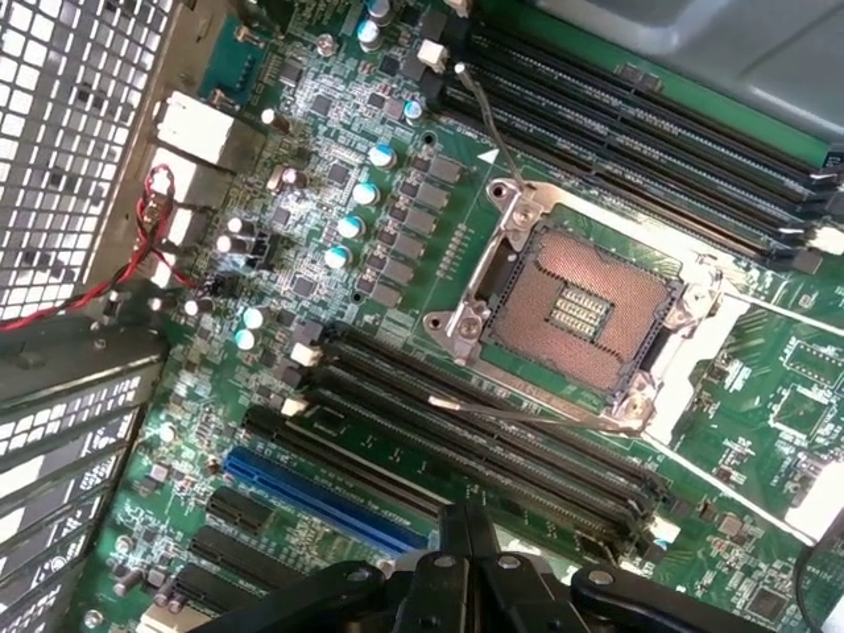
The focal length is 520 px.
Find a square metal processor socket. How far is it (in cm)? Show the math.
Location: (578, 310)
Edge pixels: (509, 276), (650, 344)
Apparent size = √((650 - 509)² + (344 - 276)²) = 157 px
Real size ≈ 5.9 cm
Depth = focal length × real size / apparent size = 520 × 5.9 / 157 = 19.5 cm
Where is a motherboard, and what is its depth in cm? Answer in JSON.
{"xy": [582, 342], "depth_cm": 19.9}
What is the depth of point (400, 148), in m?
0.20
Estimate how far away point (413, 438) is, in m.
0.21
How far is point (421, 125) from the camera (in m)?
0.20
